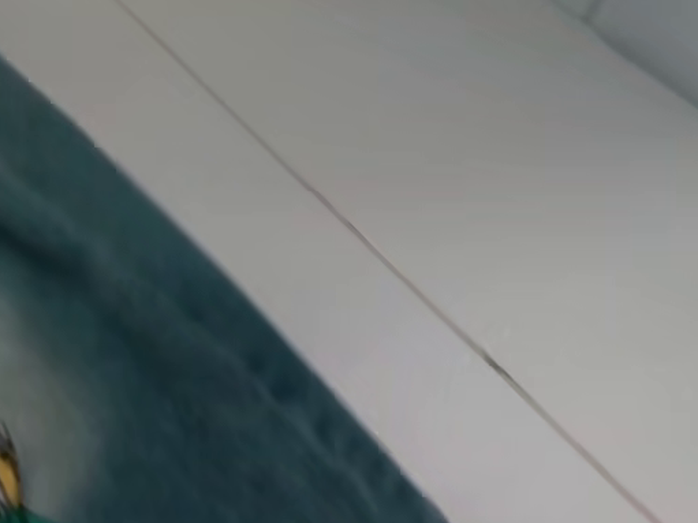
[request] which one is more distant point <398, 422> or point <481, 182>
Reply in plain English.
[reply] Point <481, 182>, it's more distant.
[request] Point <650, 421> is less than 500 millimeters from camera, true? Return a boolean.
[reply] True
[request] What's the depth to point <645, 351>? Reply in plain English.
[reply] Around 427 millimeters.
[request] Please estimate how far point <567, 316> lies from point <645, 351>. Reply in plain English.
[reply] Around 46 millimeters.
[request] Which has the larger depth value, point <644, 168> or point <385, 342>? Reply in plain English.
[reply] Point <644, 168>, it's more distant.
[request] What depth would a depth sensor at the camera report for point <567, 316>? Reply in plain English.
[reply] Point <567, 316> sits about 425 millimeters away.
